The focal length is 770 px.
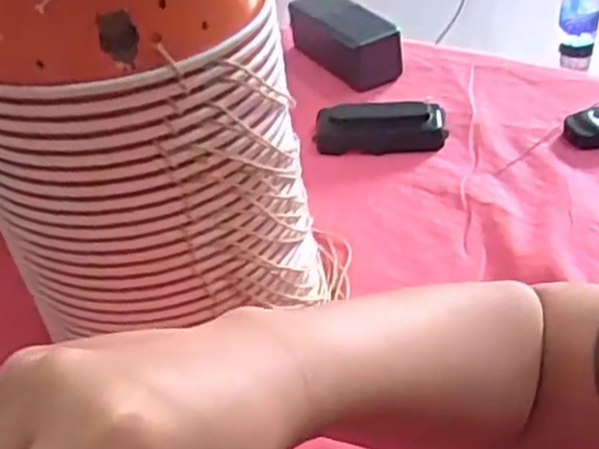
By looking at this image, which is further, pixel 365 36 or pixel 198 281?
pixel 365 36

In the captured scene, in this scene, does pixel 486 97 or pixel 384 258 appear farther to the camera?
pixel 486 97

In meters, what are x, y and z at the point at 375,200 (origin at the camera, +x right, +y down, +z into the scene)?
(0.059, -0.018, 0.595)

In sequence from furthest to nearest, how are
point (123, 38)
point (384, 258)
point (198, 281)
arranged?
point (384, 258), point (198, 281), point (123, 38)

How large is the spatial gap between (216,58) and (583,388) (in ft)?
0.743

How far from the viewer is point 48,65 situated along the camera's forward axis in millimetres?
312

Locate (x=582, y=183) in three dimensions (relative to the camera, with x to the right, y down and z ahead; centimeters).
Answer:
(21.3, -3.1, 57.6)

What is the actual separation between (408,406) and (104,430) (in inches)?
6.14

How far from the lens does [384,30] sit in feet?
2.396

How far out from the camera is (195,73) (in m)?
0.325

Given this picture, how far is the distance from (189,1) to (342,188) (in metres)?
0.312

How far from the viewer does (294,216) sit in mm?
423

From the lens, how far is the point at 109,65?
12.23 inches

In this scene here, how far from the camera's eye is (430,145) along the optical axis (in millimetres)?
643

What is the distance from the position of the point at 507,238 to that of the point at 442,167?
0.341ft

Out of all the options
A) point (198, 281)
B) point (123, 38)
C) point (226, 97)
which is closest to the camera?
point (123, 38)

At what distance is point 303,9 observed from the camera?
757mm

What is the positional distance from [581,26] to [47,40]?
1238 millimetres

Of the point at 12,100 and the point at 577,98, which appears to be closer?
the point at 12,100

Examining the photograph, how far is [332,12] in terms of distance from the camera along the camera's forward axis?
0.735 m

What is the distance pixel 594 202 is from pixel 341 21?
30.3cm

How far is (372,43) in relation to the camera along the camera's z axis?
2.359ft

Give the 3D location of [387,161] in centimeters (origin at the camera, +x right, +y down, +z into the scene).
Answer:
(7.2, -5.1, 63.2)
